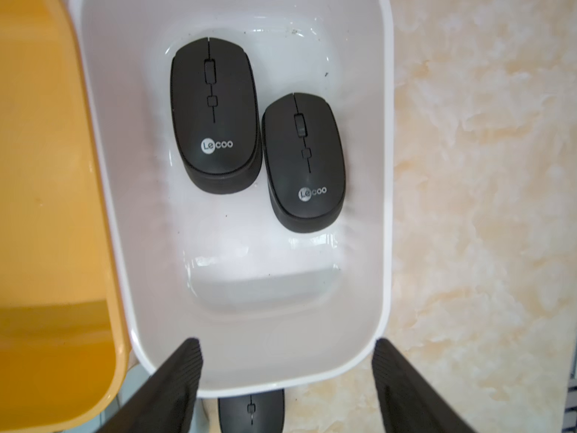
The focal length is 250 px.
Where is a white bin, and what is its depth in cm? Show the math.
Location: (387, 201)
Edges: (105, 199), (392, 199)
Span in the image = 392 - 105 = 287 px
Physical span ~ 16.3 cm
Distance = focal length * physical span / span in the image = 250 * 16.3 / 287 = 14.2 cm
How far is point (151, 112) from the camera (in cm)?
17.9
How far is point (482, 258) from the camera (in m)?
0.246
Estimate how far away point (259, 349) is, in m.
0.190
